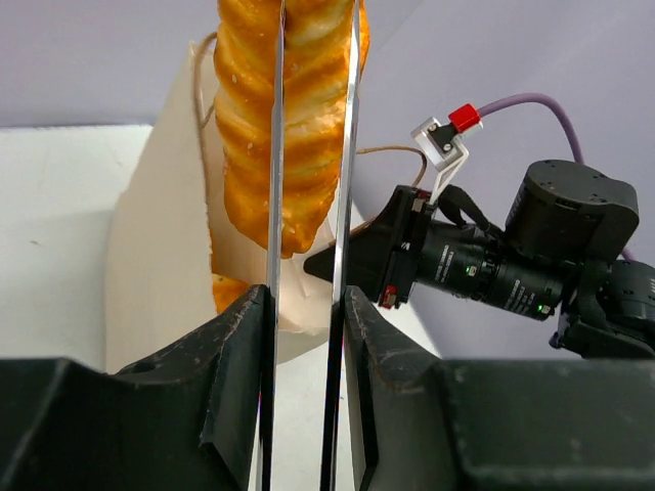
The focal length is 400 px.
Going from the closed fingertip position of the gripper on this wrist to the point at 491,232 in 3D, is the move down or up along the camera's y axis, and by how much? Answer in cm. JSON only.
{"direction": "up", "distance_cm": 3.0}

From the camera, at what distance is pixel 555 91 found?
0.635 m

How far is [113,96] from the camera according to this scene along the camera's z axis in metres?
0.605

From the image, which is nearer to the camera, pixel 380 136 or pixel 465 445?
pixel 465 445

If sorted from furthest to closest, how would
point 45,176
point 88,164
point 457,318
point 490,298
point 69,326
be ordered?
point 457,318 → point 88,164 → point 45,176 → point 69,326 → point 490,298

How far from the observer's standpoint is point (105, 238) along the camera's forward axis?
55.2 centimetres

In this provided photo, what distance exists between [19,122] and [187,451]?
2.218 ft

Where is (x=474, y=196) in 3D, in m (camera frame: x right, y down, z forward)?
(0.296, -0.100, 0.766)

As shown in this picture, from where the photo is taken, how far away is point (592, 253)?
10.73 inches

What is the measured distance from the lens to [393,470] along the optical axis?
6.3 cm

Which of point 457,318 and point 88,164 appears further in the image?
point 457,318

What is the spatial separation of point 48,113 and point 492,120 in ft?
2.339

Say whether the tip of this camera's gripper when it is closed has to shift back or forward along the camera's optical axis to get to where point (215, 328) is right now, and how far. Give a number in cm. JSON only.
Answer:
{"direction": "back", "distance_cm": 5.0}

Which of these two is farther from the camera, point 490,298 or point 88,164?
point 88,164

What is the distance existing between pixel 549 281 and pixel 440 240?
0.272ft

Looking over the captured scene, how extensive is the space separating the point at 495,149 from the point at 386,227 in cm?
49.4

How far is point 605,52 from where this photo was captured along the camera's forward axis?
0.581 metres

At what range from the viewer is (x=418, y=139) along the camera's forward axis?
32.1 cm

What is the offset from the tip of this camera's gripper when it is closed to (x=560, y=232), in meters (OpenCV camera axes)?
(0.167, -0.028, 0.118)

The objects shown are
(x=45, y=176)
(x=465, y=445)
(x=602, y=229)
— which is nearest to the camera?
(x=465, y=445)

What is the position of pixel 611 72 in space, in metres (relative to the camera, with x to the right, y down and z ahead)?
(0.427, -0.259, 0.581)

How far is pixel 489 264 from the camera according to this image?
12.03 inches

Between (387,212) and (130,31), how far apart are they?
1.440ft

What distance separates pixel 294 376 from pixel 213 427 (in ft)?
1.889

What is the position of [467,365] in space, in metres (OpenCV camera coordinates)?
(0.013, 0.010, 0.035)

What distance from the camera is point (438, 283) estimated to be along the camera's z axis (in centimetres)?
32.5

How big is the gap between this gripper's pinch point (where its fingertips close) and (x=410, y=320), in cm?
73.8
